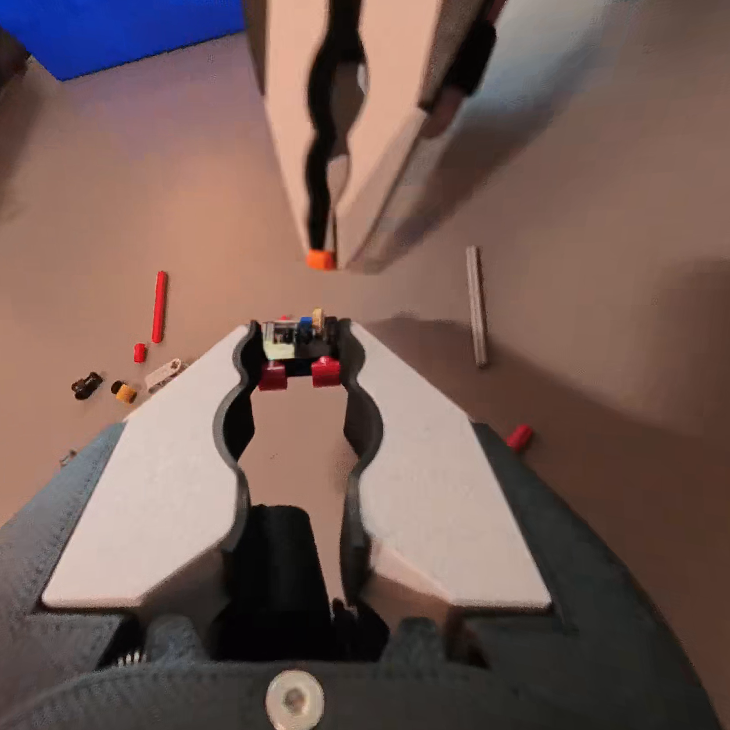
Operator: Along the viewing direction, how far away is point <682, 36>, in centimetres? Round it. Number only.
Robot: 23
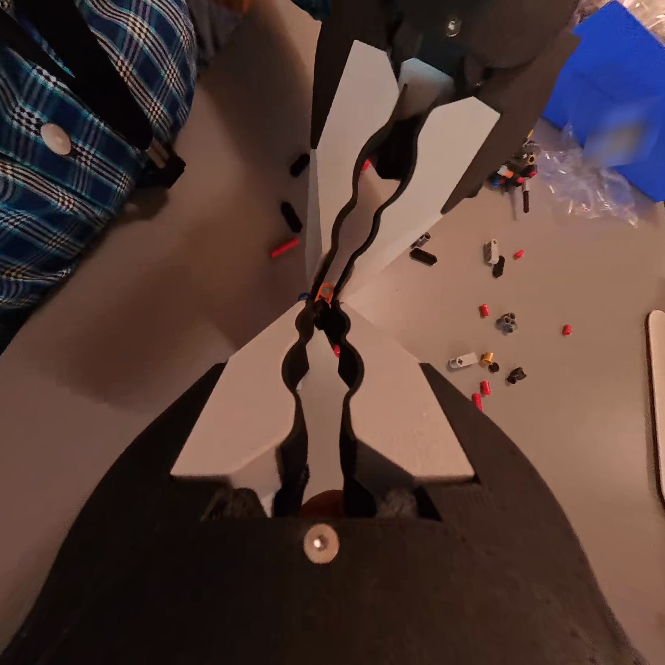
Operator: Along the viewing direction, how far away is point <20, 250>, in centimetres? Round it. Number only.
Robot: 12
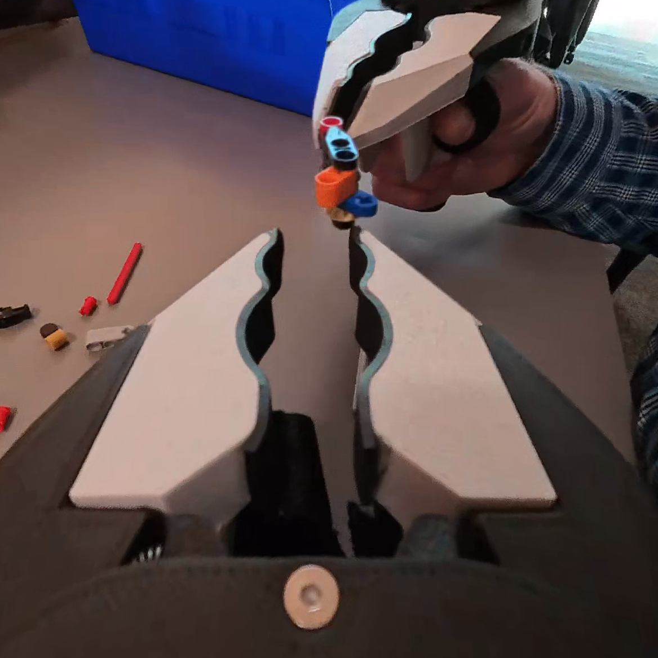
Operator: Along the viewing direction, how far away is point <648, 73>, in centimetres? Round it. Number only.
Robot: 285
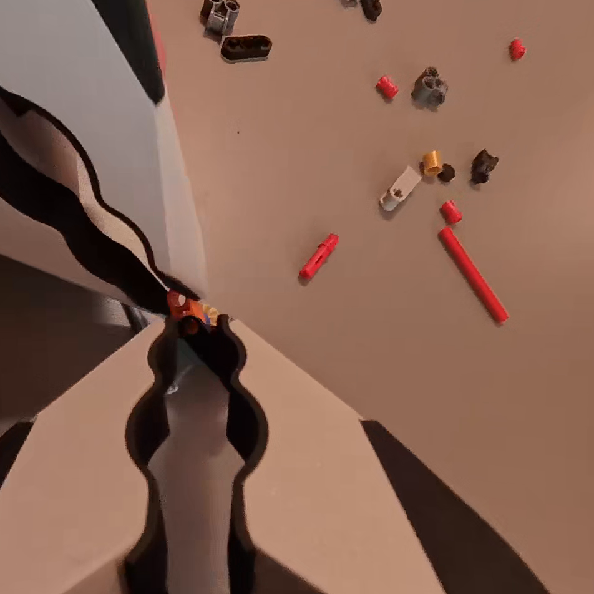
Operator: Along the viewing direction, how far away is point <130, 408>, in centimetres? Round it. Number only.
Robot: 9
